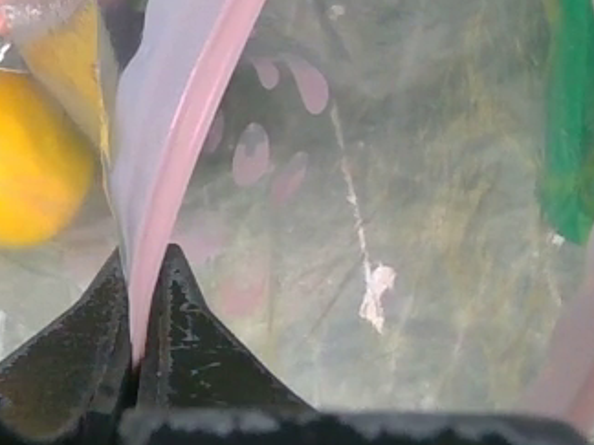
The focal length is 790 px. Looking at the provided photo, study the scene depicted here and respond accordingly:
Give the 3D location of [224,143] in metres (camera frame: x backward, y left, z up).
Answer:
(-0.366, 0.034, 0.037)

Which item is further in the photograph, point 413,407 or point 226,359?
point 413,407

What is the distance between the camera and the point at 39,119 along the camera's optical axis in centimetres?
31.3

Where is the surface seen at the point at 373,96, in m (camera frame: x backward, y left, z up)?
(-0.358, -0.033, 0.057)

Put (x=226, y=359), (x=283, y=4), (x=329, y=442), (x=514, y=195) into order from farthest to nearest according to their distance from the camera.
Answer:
(x=514, y=195) → (x=283, y=4) → (x=226, y=359) → (x=329, y=442)

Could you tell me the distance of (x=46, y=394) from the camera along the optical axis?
7.8cm

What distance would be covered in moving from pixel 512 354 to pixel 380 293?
68 mm

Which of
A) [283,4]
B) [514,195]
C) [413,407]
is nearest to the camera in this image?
[283,4]

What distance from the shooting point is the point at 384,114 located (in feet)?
1.181

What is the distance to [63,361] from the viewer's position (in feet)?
0.286

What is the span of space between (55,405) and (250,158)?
0.297 m

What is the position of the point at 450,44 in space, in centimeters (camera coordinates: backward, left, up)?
(-35.0, -6.5, 7.8)

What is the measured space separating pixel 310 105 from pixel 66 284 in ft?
0.497

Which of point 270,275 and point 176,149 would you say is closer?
point 176,149

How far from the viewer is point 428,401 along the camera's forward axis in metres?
0.402

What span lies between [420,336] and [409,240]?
0.048 m

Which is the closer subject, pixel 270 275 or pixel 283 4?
pixel 283 4

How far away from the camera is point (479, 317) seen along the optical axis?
1.273ft

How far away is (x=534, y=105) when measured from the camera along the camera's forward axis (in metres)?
0.358

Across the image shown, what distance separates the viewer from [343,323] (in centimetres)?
39.1

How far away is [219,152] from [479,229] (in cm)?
12.3

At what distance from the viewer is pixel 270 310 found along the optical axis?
0.390 meters
